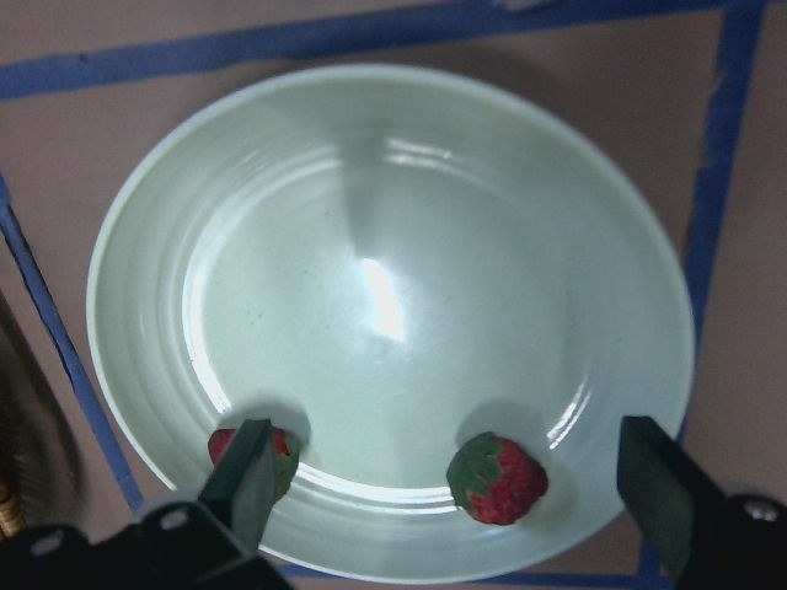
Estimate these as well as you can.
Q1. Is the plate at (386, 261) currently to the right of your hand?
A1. No.

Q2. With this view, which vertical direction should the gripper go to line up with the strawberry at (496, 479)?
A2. Down.

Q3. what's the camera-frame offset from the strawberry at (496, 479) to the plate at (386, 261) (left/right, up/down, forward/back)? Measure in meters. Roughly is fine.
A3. Left 0.04 m, up 0.08 m and back 0.02 m.

